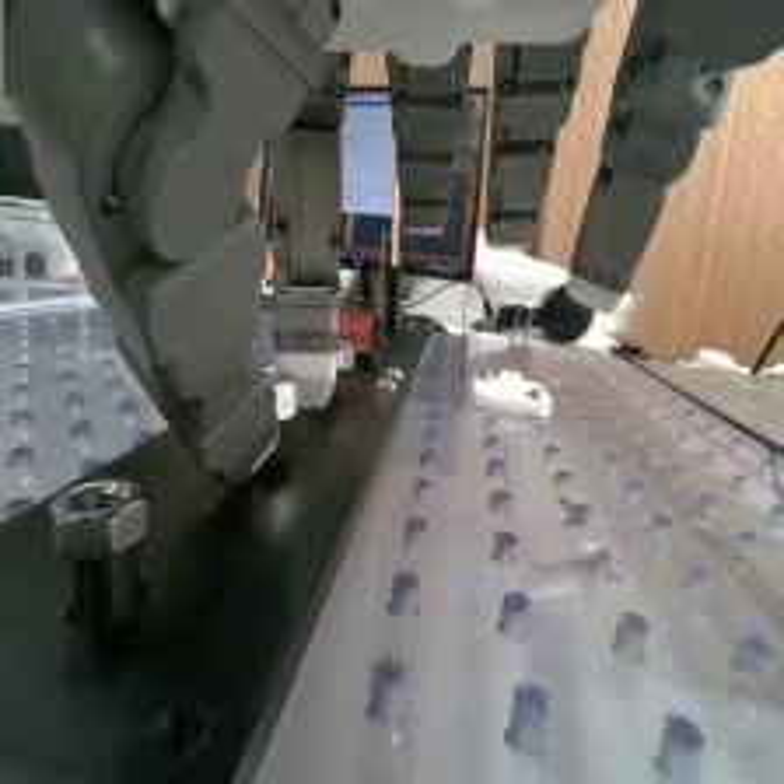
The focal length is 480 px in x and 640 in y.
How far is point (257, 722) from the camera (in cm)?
6.3
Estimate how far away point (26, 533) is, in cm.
9.7
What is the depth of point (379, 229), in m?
1.090
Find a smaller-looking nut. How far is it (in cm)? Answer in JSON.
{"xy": [103, 519], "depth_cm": 7.4}
